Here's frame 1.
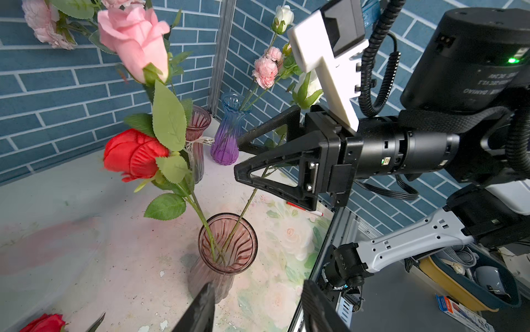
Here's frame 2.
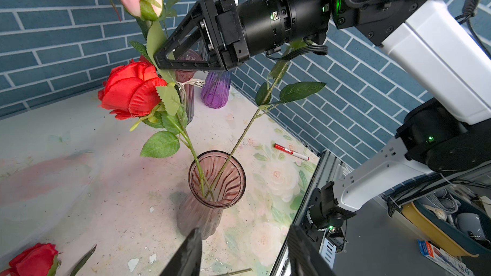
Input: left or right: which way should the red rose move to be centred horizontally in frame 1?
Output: Right.
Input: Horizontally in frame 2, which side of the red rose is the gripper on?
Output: Right.
